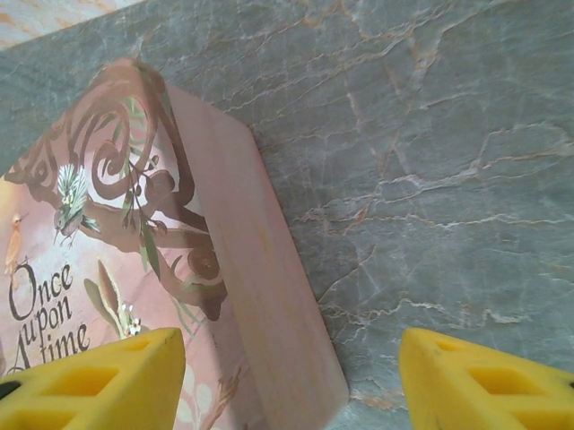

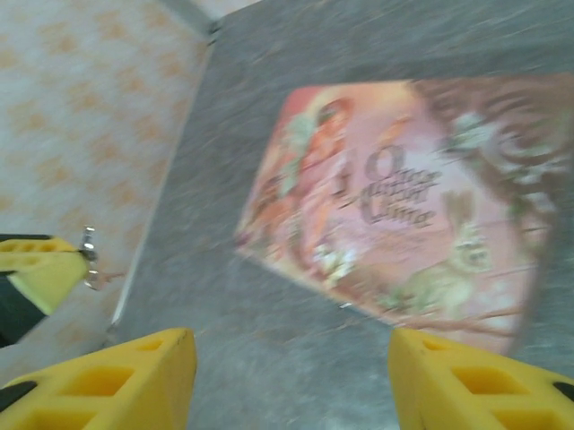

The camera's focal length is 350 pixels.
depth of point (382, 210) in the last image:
26cm.
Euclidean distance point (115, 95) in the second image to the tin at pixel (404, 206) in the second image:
62cm.
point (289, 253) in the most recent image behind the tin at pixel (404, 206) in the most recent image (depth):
5cm.
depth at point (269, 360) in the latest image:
39cm.
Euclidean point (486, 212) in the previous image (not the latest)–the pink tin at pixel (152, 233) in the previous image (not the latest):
14cm.
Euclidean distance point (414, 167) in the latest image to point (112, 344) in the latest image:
61cm.
